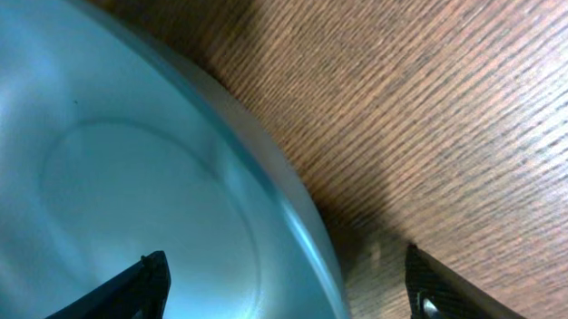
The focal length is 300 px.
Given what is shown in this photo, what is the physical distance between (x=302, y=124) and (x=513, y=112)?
5.7 cm

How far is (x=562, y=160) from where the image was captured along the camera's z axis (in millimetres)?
77

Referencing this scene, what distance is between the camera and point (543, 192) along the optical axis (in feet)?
0.26

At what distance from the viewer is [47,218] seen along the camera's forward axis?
0.481 feet

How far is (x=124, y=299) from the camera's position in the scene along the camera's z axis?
70 mm

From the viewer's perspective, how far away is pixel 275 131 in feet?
0.32

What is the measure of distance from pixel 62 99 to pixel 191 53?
0.208 ft

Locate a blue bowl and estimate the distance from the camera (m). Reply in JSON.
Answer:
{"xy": [130, 179], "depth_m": 0.121}

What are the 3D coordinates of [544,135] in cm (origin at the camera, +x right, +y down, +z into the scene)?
(6.8, -0.6, 7.6)

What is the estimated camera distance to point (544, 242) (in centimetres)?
8.4

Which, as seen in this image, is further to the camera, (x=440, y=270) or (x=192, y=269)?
(x=192, y=269)

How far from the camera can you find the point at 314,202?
0.10m

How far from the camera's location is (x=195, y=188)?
112 millimetres

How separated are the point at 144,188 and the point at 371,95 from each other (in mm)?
94

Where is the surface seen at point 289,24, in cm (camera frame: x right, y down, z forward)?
(0.2, -4.0, 8.6)

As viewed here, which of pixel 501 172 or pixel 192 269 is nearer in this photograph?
pixel 501 172

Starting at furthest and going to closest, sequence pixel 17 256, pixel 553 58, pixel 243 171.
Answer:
1. pixel 17 256
2. pixel 243 171
3. pixel 553 58

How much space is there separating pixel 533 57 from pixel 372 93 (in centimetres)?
3.8
